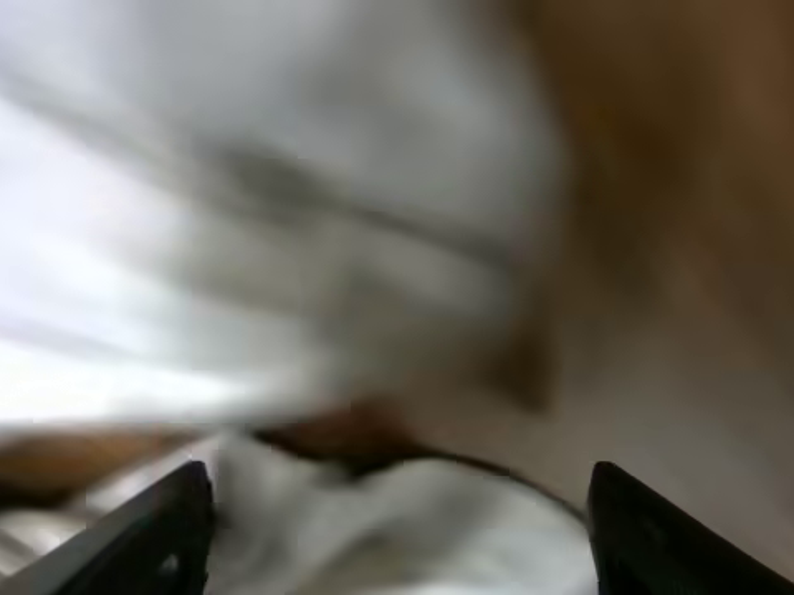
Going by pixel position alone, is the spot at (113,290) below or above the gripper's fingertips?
Above
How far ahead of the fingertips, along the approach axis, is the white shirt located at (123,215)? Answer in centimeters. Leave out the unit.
1.2
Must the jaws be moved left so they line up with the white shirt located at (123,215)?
Yep
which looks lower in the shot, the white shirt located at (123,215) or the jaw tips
The jaw tips
